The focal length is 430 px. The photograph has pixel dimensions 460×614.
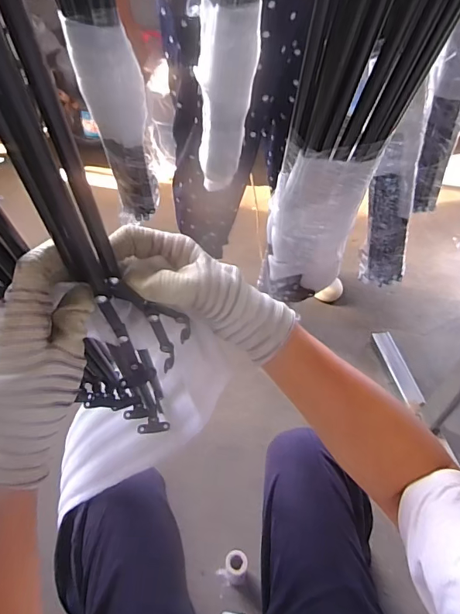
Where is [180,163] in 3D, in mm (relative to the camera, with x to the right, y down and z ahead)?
(-121, -353, 1063)

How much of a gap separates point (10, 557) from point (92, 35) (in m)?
0.462

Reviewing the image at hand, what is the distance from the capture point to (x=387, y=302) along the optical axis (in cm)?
135.5

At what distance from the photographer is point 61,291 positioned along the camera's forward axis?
0.286 m

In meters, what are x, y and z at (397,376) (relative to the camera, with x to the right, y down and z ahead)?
(0.449, 0.186, 1.158)

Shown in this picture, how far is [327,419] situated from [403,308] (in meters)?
1.101

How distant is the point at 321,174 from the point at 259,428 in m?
0.822

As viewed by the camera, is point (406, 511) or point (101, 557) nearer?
point (406, 511)

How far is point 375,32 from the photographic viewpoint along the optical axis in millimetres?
234

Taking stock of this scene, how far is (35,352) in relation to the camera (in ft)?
0.846

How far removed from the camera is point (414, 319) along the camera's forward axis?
51.19 inches

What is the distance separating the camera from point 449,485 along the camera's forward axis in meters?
0.311

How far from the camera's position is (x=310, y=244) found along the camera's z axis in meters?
0.379

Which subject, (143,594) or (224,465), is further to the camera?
(224,465)

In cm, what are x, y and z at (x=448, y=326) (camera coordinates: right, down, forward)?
(65.4, 5.9, 129.2)

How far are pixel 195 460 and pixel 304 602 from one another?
55.0 centimetres

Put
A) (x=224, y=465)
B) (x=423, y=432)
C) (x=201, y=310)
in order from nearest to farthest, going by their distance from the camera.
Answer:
(x=201, y=310) < (x=423, y=432) < (x=224, y=465)

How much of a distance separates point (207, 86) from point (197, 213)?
59.7 cm

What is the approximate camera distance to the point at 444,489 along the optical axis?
307 millimetres

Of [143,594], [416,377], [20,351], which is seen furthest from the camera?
[416,377]

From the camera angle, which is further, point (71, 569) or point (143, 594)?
point (71, 569)

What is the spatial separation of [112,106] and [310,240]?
29.3cm

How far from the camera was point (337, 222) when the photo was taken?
36.5 centimetres
